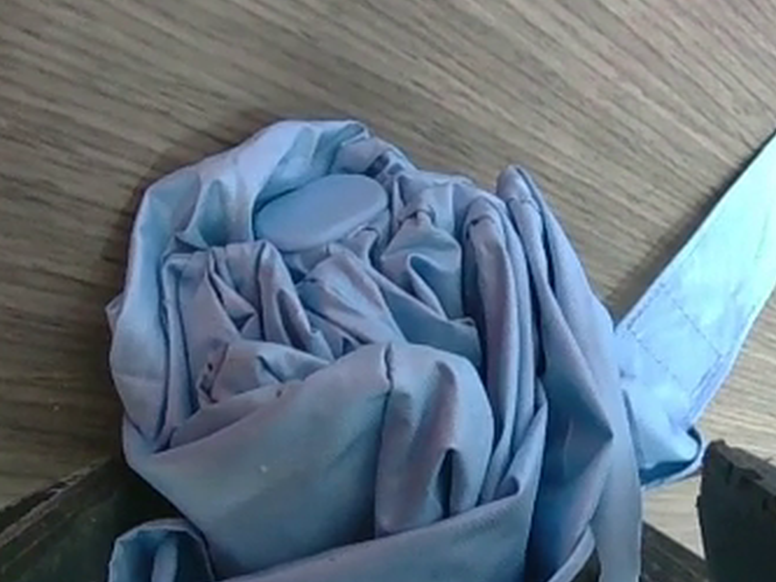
Is the gripper to the right or left of the blue closing strap at (679, 341) in the image? left
Is the fabric at (390, 408) more than 0.02 m distant from the gripper fingertips along a straight line? yes
Looking at the blue closing strap at (679, 341), would the fabric at (390, 408) have to come closer to the camera or go farther from it to end up there? farther
